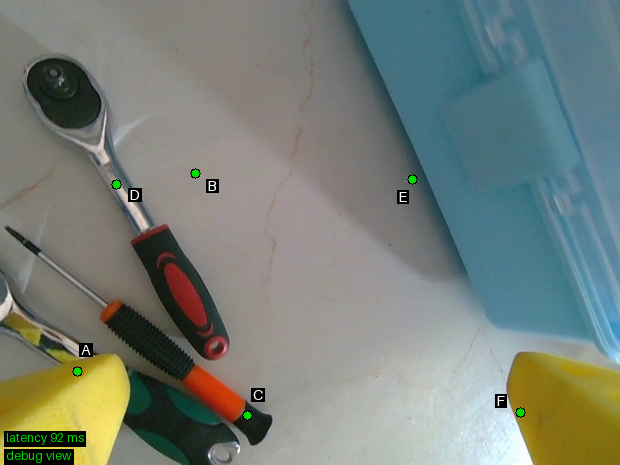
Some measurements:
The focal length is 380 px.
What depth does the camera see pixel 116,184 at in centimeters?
16.9 centimetres
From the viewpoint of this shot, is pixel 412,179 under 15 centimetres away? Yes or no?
no
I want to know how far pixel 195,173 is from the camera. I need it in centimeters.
19.0 centimetres
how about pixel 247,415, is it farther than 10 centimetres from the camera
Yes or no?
yes
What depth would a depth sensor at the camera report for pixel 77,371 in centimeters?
8.2 centimetres
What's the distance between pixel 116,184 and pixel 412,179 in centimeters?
17.0 centimetres
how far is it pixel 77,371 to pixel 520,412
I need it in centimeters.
10.2 centimetres
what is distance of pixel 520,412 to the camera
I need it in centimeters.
9.0 centimetres
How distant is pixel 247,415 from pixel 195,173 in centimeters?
12.0 centimetres
